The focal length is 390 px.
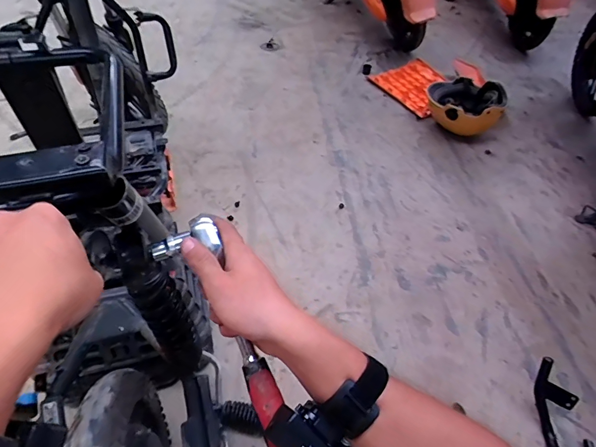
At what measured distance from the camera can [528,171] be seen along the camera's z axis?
1.358 metres

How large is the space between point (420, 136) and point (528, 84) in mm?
870

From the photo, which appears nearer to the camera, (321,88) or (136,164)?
(136,164)

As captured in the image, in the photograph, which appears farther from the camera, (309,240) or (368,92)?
(368,92)

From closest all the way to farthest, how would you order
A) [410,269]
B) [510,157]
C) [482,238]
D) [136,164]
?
[136,164] < [410,269] < [482,238] < [510,157]

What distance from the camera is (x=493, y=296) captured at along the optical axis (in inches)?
39.22

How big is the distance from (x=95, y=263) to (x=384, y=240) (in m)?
0.863

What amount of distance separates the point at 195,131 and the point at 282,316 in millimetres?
1172

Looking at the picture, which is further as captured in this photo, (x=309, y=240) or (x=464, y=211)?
(x=464, y=211)

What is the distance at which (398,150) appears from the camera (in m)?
1.384

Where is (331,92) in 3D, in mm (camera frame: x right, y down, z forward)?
(131, -521, 1533)

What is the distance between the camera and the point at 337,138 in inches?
53.78

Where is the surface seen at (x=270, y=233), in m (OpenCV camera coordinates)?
(-0.079, 0.029, 1.085)

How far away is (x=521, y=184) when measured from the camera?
4.299 feet

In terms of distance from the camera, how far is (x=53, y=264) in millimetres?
200

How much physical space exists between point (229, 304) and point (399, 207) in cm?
94.3

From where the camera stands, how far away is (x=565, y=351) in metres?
0.898

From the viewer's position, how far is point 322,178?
123.1cm

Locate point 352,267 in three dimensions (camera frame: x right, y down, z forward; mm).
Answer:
(143, 115, 1023)

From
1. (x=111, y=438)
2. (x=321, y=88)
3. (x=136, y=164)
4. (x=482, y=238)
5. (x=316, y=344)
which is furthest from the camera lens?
(x=321, y=88)

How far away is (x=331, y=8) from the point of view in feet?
7.126

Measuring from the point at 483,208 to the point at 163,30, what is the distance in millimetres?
1030

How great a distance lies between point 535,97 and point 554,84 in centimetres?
22.2
